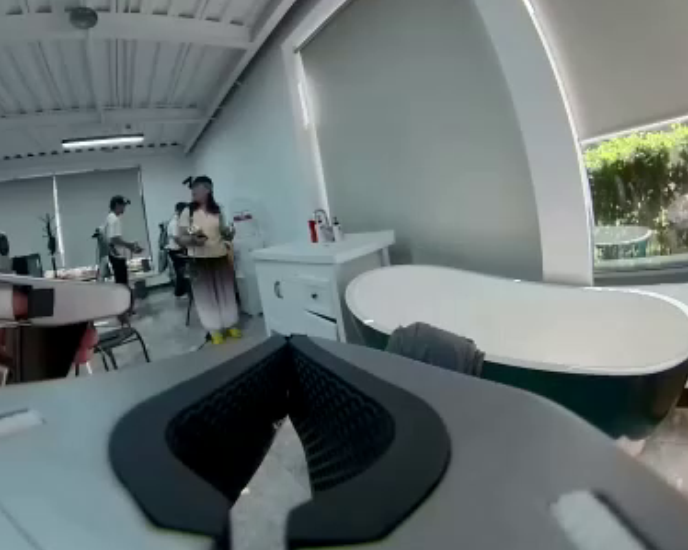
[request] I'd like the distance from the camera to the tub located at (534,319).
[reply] About 3.8 ft
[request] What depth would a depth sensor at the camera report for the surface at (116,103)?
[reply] About 7.4 ft
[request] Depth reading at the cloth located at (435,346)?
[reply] About 2.6 ft
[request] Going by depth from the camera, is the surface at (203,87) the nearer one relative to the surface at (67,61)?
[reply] No
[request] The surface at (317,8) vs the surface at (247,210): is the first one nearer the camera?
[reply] Yes
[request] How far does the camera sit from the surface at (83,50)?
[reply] About 4.0 ft
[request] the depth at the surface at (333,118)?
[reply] About 6.1 ft
